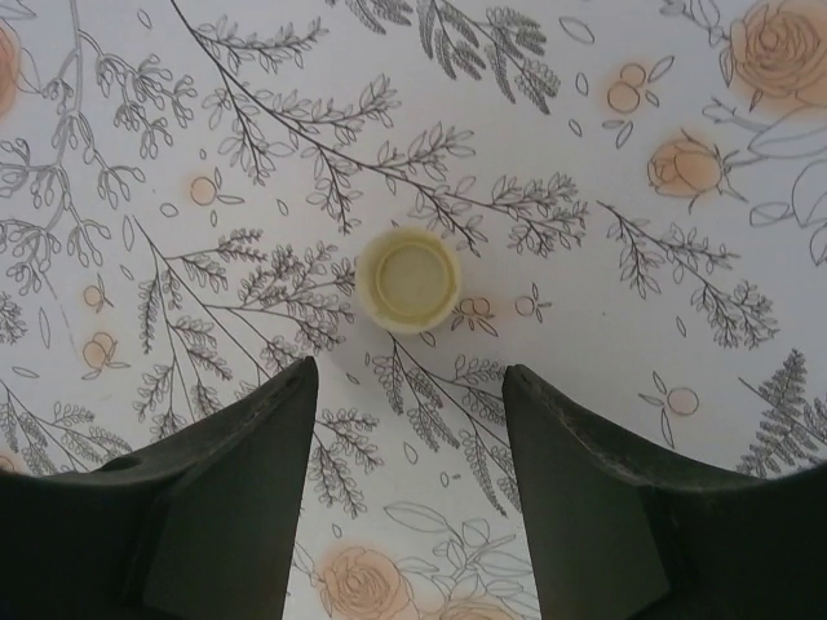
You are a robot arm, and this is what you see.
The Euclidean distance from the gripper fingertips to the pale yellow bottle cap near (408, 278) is 2.9 cm.
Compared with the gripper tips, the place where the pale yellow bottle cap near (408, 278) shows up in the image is higher.
